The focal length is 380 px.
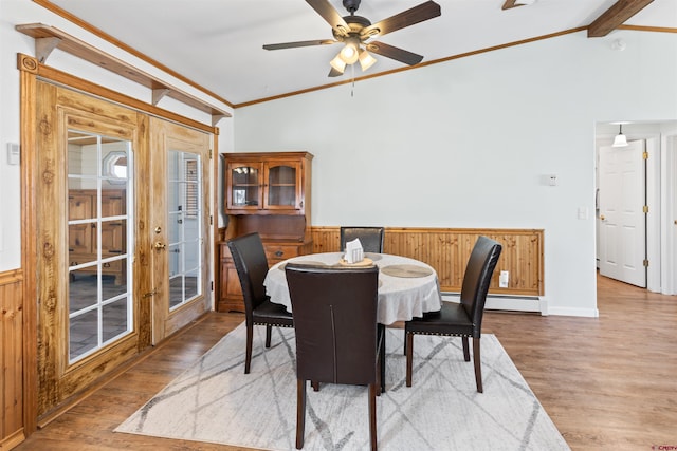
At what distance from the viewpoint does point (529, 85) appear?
13.5ft

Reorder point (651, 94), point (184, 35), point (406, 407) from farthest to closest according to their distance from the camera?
1. point (651, 94)
2. point (184, 35)
3. point (406, 407)

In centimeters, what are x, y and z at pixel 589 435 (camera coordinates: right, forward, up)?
(132, 201, -110)

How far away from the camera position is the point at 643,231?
514cm

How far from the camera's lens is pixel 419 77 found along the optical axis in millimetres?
4301

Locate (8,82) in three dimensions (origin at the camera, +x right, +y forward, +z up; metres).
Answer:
(-1.64, 1.91, 0.71)

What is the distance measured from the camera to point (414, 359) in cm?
295

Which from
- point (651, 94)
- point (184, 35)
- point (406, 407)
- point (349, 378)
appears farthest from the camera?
point (651, 94)

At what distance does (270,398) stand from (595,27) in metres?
4.47

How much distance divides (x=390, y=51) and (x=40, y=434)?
3.05 meters

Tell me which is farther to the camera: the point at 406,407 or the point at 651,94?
the point at 651,94

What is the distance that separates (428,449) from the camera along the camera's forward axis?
6.21 ft

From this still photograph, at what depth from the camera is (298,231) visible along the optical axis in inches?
176

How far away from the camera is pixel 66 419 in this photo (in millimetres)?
2160

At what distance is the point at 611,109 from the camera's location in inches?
156

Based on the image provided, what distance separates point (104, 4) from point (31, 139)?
895 mm

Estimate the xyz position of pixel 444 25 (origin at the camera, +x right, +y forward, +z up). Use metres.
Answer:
(0.93, 3.37, 1.76)

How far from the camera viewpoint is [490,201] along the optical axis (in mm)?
4230

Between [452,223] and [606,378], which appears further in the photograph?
[452,223]

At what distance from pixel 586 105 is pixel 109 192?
178 inches

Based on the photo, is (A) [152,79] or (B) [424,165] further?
(B) [424,165]

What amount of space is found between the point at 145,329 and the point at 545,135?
14.1 ft

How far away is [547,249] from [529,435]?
2.62 metres
